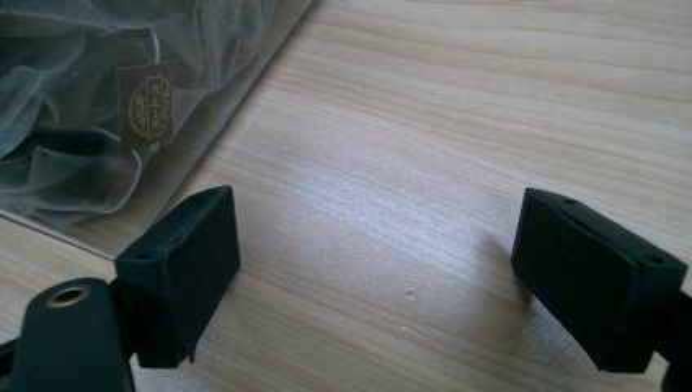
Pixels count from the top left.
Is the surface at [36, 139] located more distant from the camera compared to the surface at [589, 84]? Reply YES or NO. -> NO
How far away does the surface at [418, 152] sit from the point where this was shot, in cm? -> 11.8 centimeters
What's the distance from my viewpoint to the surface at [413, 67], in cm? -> 13.5 centimeters
